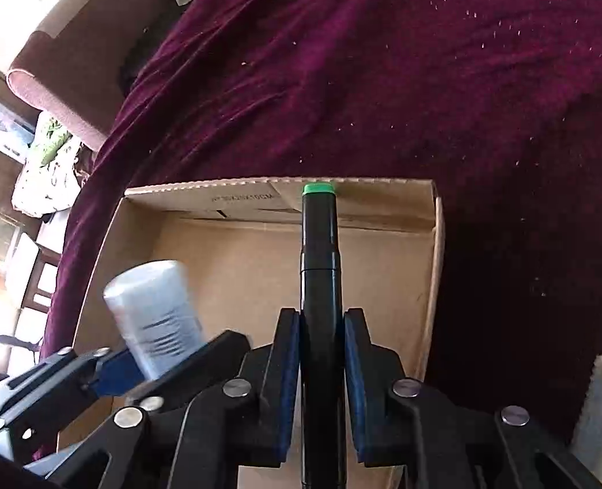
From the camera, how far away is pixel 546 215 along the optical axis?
0.410 feet

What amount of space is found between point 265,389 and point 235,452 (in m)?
0.018

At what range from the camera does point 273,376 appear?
0.086 m

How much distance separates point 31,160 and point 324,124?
2.375 meters

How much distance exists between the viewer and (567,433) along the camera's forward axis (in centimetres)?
9.2

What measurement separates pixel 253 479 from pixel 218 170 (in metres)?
0.188

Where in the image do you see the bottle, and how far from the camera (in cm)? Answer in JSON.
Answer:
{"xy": [155, 315], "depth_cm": 11.7}

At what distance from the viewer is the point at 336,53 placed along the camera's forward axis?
215 millimetres

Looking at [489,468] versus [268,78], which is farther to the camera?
[268,78]

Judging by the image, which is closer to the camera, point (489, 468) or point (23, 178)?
point (489, 468)

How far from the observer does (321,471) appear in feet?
0.304

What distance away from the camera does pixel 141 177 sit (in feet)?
0.901

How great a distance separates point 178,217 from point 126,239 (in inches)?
1.55

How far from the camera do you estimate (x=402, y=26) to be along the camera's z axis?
7.90 inches

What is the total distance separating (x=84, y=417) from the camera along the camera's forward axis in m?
0.185

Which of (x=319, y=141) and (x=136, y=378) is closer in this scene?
(x=136, y=378)

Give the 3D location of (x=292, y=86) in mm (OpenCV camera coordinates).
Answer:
(-7, -107, 225)

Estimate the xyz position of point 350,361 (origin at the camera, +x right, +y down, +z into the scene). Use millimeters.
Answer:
(13, 32, 93)

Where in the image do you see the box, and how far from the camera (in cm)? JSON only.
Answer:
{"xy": [377, 188], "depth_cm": 12.7}
